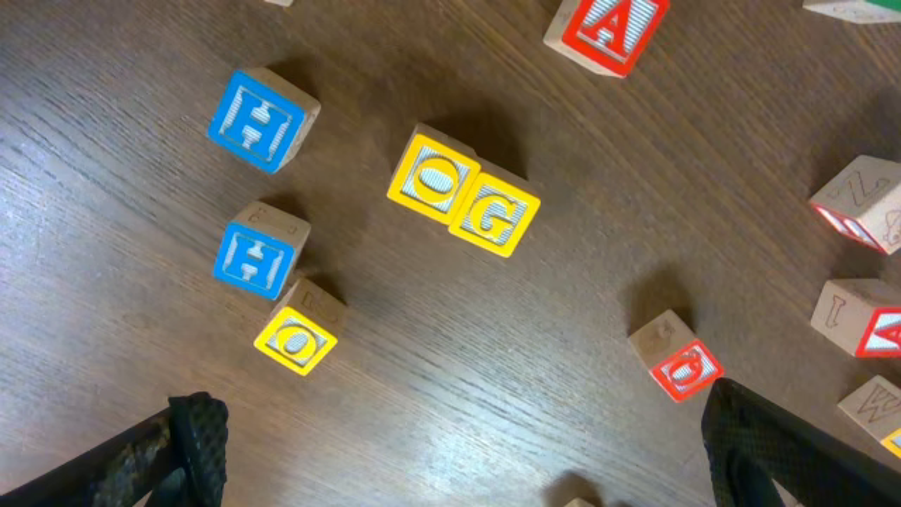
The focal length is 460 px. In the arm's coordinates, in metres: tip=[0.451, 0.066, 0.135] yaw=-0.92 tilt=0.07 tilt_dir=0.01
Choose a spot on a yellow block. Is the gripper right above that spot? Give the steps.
Yellow block: pixel (499, 209)
Where the gripper would land: (438, 229)
Gap right in the picture ≈ 0.027 m
Gap up in the picture ≈ 0.009 m
Picture right, in the arm's axes = (cos(yaw), sin(yaw)) = (cos(-0.92), sin(-0.92)) = (0.606, -0.796)
Picture up, in the arm's axes = (-sin(yaw), cos(yaw)) = (0.796, 0.606)
Move = gap right * picture right + gap up * picture up = 0.027 * (0.606, -0.796) + 0.009 * (0.796, 0.606) = (0.024, -0.016) m
Goal = tip + move = (0.451, 0.066) + (0.024, -0.016) = (0.475, 0.050) m
Distance to move = sqrt(0.024^2 + (-0.016)^2) = 0.029 m
Lined up (within 0.02 m)? 0.029 >= 0.02, so no
